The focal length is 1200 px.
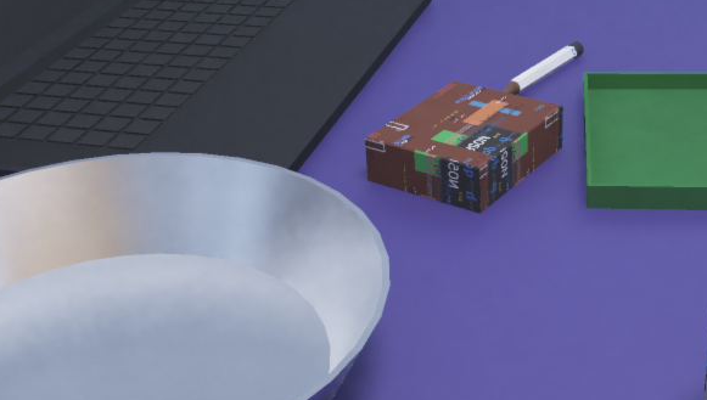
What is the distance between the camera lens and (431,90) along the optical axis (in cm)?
74.1

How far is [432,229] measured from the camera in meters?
0.592

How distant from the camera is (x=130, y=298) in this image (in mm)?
548

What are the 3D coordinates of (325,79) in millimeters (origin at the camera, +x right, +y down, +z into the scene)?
(-17, -74, 736)

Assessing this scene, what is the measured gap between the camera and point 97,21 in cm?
85.3

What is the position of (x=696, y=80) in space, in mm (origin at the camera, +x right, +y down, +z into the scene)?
(205, -71, 707)

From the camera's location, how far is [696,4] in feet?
2.768

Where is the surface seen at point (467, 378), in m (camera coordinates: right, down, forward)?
(0.047, 0.073, 0.485)

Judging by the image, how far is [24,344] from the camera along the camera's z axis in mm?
522

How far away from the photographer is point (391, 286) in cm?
55.0

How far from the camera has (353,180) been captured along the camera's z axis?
0.643 meters

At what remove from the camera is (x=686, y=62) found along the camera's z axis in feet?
2.473
